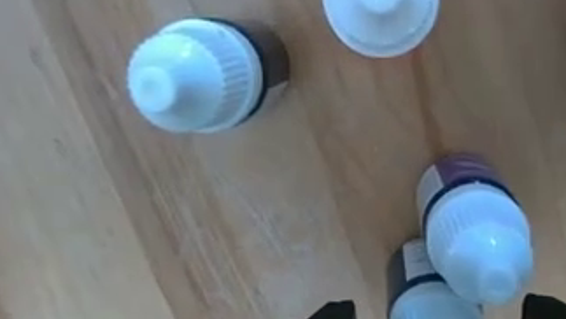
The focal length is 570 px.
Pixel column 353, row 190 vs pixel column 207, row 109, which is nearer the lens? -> pixel column 207, row 109
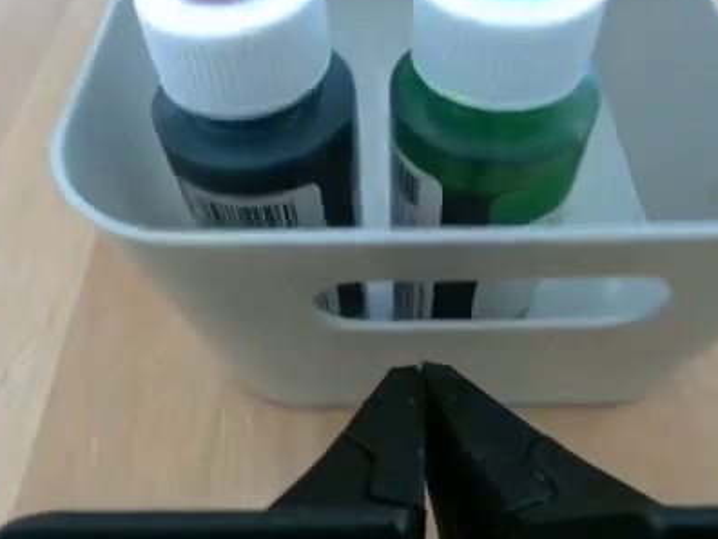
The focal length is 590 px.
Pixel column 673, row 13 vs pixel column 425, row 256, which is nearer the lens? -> pixel column 425, row 256
